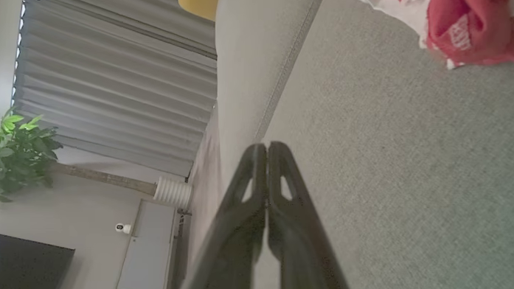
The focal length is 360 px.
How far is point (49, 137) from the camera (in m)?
3.383
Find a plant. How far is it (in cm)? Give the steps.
Position in the image: (18, 145)
Edges: (3, 116), (29, 186)
Size in the image = sqrt((29 - 3)**2 + (186 - 116)**2) = 75 px
Actual size ~ 68.5 cm
Distance = focal length * actual size / size in the image = 360 * 68.5 / 75 = 328.8 cm
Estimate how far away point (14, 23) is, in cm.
345.7
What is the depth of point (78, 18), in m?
3.594
